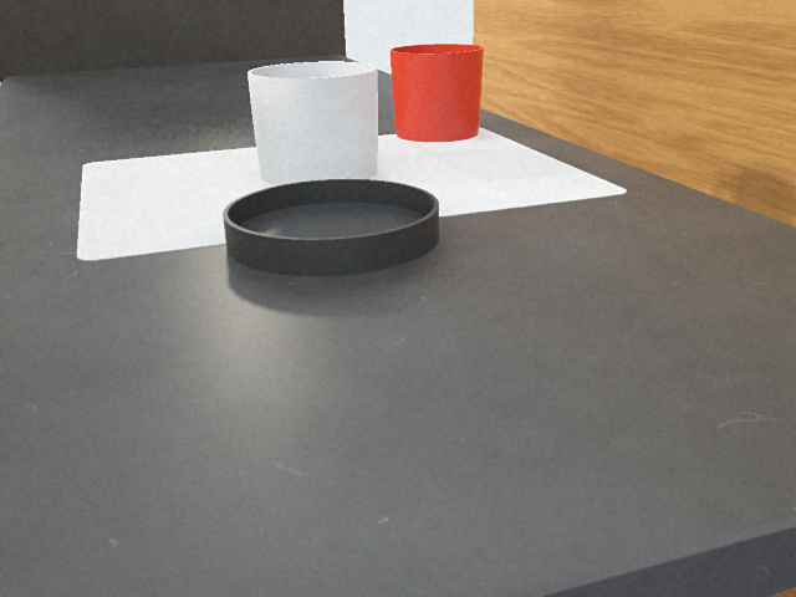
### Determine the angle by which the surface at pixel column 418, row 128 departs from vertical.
Approximately 4°

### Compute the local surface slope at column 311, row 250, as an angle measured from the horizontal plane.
Approximately 90°

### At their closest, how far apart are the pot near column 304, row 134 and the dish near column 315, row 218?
Approximately 5.8cm

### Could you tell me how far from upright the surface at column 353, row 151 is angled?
Approximately 3°

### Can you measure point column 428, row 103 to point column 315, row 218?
Approximately 26.6cm

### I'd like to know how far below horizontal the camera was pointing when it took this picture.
Approximately 22°

